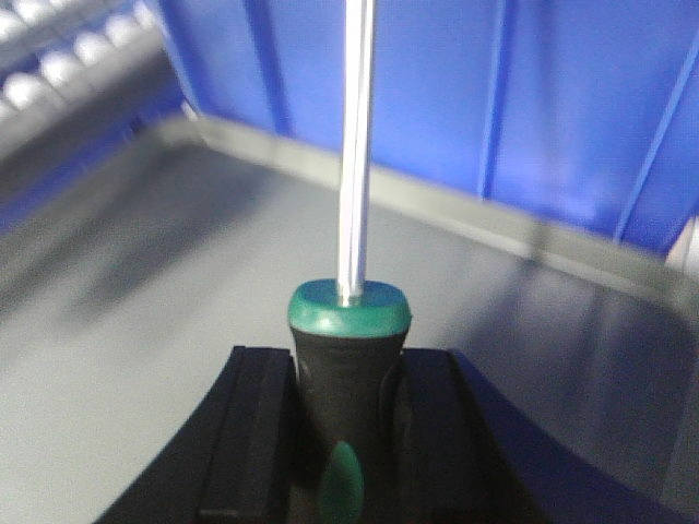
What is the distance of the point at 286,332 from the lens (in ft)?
0.83

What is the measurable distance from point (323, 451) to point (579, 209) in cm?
19.9

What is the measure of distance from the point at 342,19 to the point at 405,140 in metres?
0.07

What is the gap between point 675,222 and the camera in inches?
9.00

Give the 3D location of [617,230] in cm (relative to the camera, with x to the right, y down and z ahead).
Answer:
(12.2, -0.6, 24.8)

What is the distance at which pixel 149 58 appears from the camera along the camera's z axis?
0.42m

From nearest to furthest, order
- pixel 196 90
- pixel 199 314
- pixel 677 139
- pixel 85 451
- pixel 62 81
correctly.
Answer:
pixel 677 139 < pixel 85 451 < pixel 199 314 < pixel 196 90 < pixel 62 81

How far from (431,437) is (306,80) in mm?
244

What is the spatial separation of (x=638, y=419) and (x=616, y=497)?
0.17m

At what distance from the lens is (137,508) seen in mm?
68

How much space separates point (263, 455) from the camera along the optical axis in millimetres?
76

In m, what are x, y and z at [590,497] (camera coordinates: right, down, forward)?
(0.029, 0.031, 0.065)

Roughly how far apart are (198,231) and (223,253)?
24mm

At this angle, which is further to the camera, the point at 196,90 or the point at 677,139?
the point at 196,90

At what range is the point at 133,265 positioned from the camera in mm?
290

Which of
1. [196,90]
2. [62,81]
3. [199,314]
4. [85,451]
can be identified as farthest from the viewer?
[62,81]

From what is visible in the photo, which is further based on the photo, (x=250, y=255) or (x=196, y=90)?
(x=196, y=90)

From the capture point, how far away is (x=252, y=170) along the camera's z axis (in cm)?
32.9

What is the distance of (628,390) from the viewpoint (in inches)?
8.55

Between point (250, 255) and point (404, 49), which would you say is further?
point (250, 255)

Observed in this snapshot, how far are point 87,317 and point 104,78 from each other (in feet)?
0.69

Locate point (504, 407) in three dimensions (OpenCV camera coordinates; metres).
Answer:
(0.026, 0.027, 0.090)

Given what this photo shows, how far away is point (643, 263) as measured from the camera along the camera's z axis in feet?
0.79
